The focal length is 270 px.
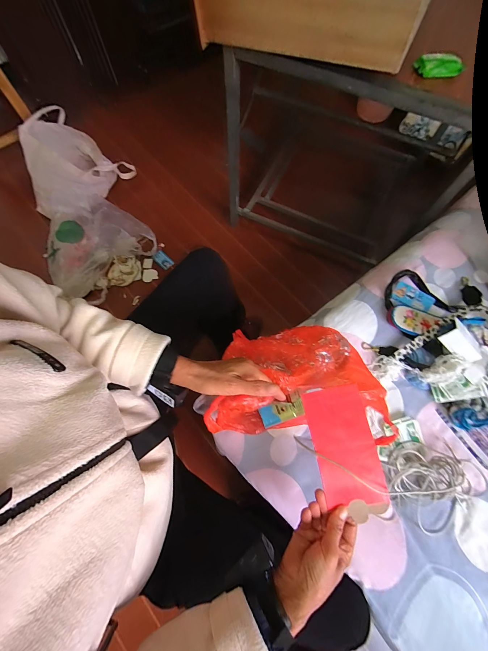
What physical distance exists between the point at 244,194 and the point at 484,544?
1117 mm

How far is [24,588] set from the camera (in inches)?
5.48

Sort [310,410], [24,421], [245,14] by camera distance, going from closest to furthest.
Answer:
[24,421], [310,410], [245,14]

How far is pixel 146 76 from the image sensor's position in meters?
1.234

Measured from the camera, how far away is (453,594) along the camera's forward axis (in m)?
0.403

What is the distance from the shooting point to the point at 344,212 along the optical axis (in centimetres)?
128.4

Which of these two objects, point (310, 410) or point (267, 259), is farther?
point (267, 259)

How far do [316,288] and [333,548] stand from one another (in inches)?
34.05

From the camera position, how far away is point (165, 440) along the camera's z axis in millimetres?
393

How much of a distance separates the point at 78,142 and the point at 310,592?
1420 mm

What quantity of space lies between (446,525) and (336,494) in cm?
25.3

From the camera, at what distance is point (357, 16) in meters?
0.441

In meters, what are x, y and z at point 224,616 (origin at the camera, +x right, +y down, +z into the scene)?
(-0.022, 0.327, 0.299)

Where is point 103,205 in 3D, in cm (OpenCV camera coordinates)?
(-53.9, -46.1, 102.2)

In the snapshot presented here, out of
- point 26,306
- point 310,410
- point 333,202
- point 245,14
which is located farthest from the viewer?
point 333,202

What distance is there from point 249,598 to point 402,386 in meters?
0.429

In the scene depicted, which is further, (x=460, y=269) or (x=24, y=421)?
(x=460, y=269)

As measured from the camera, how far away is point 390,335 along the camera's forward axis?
22.30 inches

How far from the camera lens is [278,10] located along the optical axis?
0.455 metres

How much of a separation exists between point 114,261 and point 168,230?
249mm

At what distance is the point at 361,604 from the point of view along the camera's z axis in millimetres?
423

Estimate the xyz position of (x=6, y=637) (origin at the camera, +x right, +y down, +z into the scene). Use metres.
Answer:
(-0.119, 0.156, 0.133)

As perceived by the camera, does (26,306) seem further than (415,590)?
No
